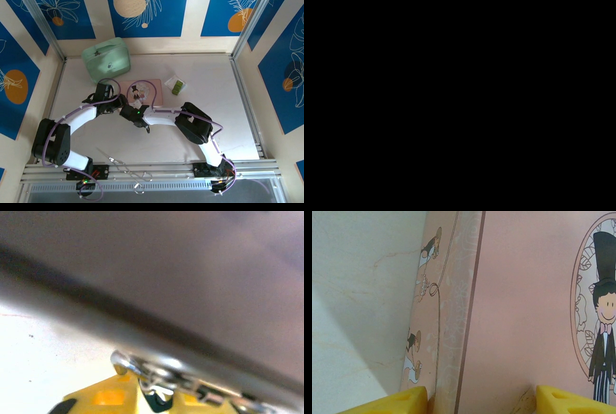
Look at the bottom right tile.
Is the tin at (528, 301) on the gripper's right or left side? right
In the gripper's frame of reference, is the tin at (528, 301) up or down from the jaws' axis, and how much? up: 40 millimetres
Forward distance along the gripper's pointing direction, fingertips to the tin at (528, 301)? 18 millimetres
